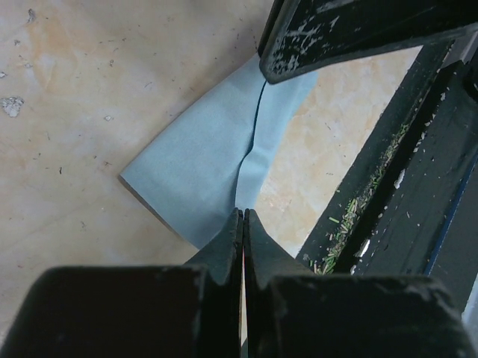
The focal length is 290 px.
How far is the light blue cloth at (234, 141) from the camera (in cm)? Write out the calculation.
Physical span ≈ 5.7 cm
Endpoints: (196, 103), (267, 174)
Span in the image = sqrt((267 - 196)^2 + (174 - 103)^2) = 100 px
Depth = focal length * physical span / span in the image = 290 * 5.7 / 100 = 16.5 cm
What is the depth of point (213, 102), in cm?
16.2
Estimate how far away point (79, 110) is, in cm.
13.8
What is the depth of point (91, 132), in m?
0.14
